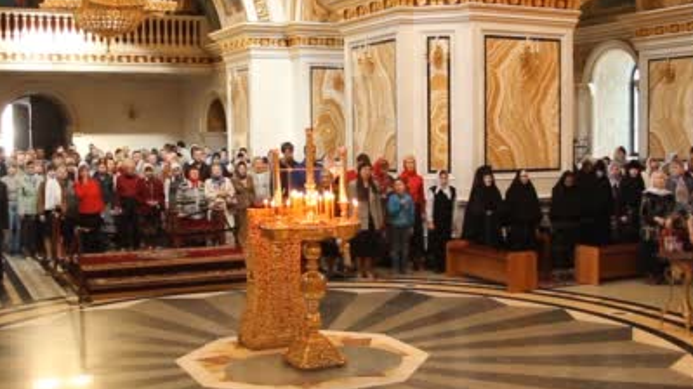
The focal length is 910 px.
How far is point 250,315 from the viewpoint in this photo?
7857 mm

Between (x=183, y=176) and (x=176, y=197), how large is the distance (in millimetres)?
739

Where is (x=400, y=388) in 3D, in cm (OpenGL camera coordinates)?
(39, -141, -665)

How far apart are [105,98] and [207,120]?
2.97 m

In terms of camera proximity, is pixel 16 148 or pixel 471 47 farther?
pixel 16 148

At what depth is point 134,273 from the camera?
36.2 ft

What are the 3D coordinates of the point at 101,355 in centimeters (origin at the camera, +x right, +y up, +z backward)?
(-207, -136, -775)

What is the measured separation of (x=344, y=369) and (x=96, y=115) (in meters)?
18.2

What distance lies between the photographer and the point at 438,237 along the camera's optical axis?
39.4 ft

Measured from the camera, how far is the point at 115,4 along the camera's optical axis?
13373 mm

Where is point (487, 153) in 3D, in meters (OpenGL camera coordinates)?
(1.94, 0.56, -12.47)

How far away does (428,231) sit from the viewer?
12.2m

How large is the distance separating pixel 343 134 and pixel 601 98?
643cm

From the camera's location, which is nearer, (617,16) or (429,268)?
(429,268)

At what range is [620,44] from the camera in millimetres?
18279

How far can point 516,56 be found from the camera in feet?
41.2

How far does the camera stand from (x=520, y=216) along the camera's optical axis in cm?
1093

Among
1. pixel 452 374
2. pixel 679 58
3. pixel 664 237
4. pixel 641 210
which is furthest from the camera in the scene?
pixel 679 58

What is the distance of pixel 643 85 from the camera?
55.4ft

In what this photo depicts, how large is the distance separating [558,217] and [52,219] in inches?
279

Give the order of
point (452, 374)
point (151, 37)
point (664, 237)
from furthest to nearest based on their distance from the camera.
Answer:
point (151, 37), point (664, 237), point (452, 374)

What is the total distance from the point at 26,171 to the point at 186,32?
9.34 metres

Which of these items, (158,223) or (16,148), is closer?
(158,223)
